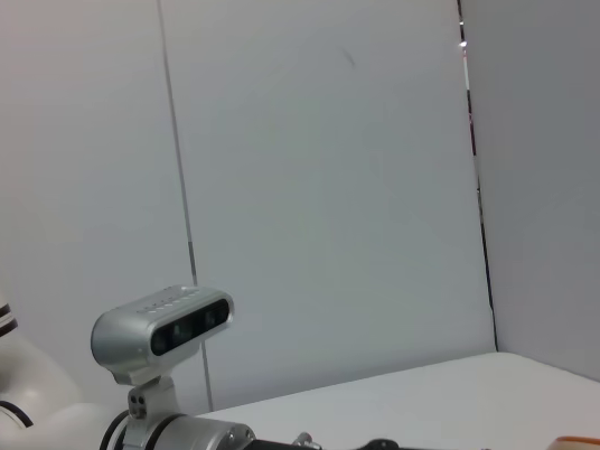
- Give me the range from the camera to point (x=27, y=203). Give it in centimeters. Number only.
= 80.2
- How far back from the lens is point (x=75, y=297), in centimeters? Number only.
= 82.4
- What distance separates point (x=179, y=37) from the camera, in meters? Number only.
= 0.841
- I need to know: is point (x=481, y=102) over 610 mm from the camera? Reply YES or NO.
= YES.
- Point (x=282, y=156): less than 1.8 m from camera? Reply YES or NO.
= YES.
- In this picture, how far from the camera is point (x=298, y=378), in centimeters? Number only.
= 90.4
